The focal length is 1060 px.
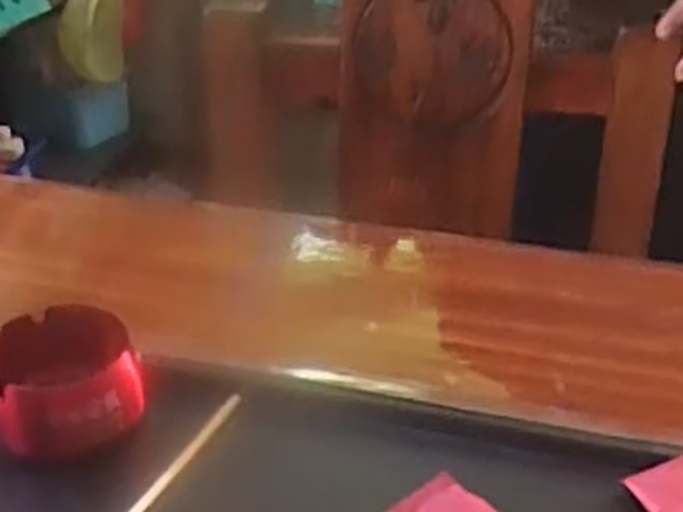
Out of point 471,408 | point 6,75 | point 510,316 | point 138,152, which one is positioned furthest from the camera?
point 138,152

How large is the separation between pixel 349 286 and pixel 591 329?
0.155 meters

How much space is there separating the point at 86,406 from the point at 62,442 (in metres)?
0.025

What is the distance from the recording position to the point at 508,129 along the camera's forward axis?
96.0 cm

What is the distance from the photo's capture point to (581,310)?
66.8 cm

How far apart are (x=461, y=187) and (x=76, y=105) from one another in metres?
1.296

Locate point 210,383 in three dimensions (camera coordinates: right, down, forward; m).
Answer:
(-0.075, 0.073, 0.605)

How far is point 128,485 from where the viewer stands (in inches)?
22.55

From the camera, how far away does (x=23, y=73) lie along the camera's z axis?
202.9cm

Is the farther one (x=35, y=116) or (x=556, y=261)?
(x=35, y=116)

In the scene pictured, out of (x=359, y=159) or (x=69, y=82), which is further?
(x=69, y=82)

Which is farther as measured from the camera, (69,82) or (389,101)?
(69,82)

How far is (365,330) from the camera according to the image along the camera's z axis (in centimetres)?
66.0

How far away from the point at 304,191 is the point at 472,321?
378 mm

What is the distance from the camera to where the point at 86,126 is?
6.959ft

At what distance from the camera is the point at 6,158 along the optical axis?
1.939 metres

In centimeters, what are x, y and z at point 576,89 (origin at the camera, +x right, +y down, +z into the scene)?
(20.4, -14.5, 94.4)

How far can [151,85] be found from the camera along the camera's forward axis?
7.458ft

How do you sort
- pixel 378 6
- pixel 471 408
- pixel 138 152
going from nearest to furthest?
pixel 471 408, pixel 378 6, pixel 138 152

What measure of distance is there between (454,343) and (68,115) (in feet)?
5.316

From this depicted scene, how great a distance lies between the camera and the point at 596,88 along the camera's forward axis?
0.937m

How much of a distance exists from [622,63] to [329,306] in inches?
15.49

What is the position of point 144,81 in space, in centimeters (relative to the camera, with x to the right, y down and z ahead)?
(-42.1, -37.3, 226.9)
